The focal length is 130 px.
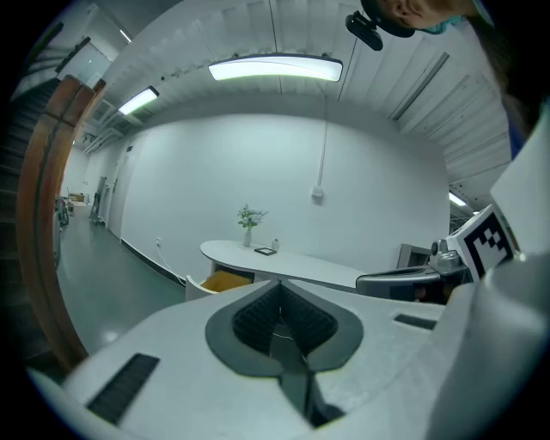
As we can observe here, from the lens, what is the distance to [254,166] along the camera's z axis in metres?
1.217

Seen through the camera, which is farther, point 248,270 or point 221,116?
point 221,116

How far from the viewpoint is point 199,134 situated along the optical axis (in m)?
1.333

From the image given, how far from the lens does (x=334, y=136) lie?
1174mm

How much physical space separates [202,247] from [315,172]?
110.7 cm

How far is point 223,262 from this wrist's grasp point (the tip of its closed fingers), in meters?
0.551

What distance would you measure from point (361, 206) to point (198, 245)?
165.4cm

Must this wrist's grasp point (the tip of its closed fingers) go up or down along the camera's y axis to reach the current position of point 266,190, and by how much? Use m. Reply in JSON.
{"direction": "up", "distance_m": 0.310}

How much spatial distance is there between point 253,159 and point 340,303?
4.439 ft

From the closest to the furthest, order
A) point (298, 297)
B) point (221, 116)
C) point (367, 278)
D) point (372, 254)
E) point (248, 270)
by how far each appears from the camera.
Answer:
point (298, 297)
point (367, 278)
point (248, 270)
point (372, 254)
point (221, 116)

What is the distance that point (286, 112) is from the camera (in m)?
1.246

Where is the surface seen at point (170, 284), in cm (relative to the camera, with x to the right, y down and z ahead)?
(-121.8, 76.6, 113.6)

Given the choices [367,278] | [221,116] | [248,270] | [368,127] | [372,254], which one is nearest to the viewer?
[367,278]

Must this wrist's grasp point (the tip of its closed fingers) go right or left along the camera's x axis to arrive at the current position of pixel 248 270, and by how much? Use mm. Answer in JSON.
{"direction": "left", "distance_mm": 145}

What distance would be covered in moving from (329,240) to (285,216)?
0.448 metres

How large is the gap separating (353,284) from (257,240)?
83.4 cm

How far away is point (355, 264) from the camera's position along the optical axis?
1.063 m

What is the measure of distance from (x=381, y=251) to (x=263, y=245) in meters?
1.154

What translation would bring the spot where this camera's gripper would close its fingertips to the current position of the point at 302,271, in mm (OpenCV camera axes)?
(127, 243, 562)

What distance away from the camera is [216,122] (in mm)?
1325

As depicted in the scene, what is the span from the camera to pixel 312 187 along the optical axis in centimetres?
115.1

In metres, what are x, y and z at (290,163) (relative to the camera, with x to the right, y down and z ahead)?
(0.121, -0.520, 1.188)

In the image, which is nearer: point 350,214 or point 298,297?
point 298,297

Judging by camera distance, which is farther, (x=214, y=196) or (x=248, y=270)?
(x=214, y=196)

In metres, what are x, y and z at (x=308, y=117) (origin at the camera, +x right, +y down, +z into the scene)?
(0.352, -1.126, 1.217)

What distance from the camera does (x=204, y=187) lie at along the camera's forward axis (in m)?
1.252

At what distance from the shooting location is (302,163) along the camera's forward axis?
1178 mm
